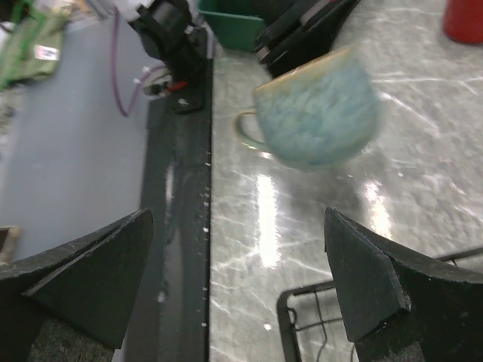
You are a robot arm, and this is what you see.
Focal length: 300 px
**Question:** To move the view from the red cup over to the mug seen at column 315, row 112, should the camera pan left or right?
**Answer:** Left.

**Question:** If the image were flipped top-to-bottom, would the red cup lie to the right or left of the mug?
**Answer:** Right.

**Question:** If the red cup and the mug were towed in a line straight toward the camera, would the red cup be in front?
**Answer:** No.

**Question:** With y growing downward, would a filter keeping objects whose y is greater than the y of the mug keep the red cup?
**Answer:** No.

